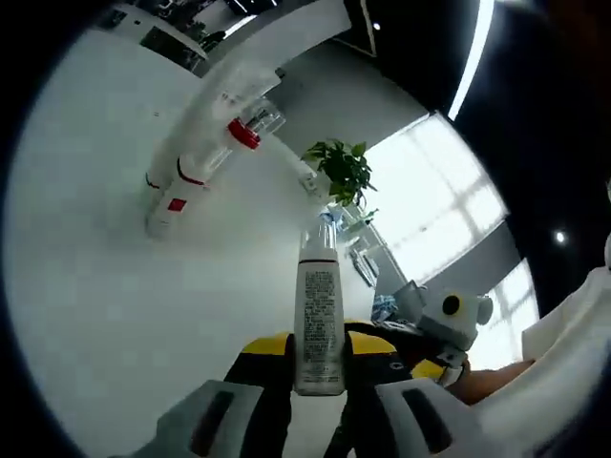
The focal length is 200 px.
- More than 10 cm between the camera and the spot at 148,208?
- Yes
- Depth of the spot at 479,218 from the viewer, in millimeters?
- That's 1881 mm.
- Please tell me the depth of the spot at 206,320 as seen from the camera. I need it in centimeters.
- 16.7 cm, roughly.
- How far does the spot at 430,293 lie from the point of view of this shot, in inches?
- It's roughly 80.6 in from the lens.
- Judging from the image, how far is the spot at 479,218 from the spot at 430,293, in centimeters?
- Just about 114.6 cm.
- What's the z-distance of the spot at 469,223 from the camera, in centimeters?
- Around 193.6 cm.
